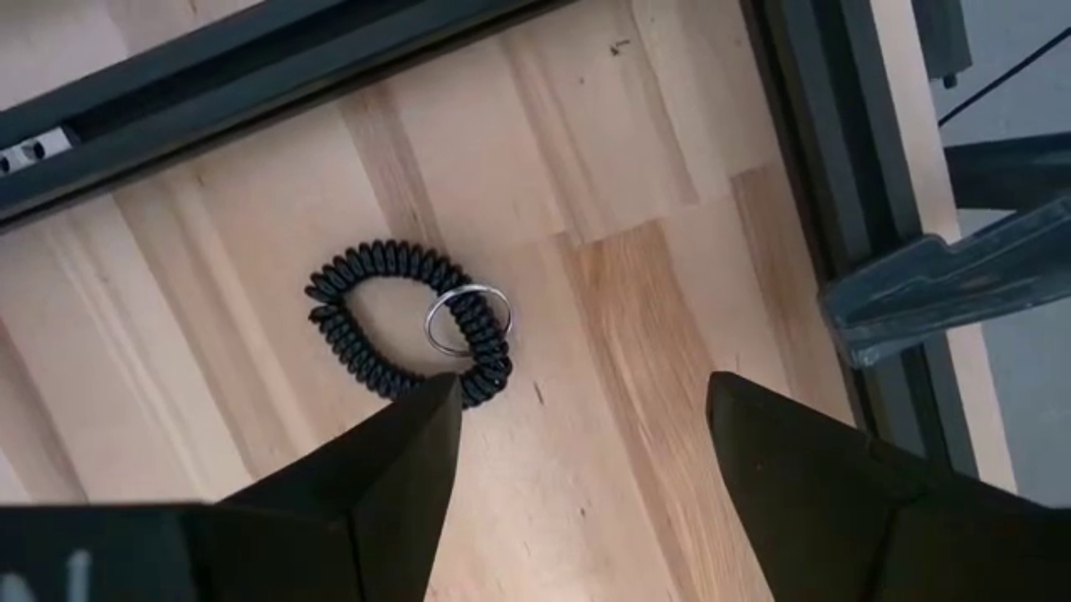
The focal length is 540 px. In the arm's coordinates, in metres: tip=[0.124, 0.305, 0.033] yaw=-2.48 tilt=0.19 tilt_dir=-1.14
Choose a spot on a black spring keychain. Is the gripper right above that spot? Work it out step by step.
Black spring keychain: pixel (389, 258)
Going straight down, the gripper lands at: (569, 344)
Error right in the picture: about -0.050 m
Error up in the picture: about 0.025 m
Picture right, in the arm's axes = (cos(yaw), sin(yaw)) = (cos(-2.48), sin(-2.48)) = (-0.789, -0.614)
Picture up, in the arm's axes = (-sin(yaw), cos(yaw)) = (0.614, -0.789)
Move = error right * picture right + error up * picture up = -0.050 * (-0.789, -0.614) + 0.025 * (0.614, -0.789) = (0.055, 0.011) m
Goal = tip + move = (0.124, 0.305) + (0.055, 0.011) = (0.179, 0.316) m
Length of the move = sqrt(0.055^2 + 0.011^2) = 0.056 m
Lined up (within 0.02 m)? 0.056 >= 0.02, so no
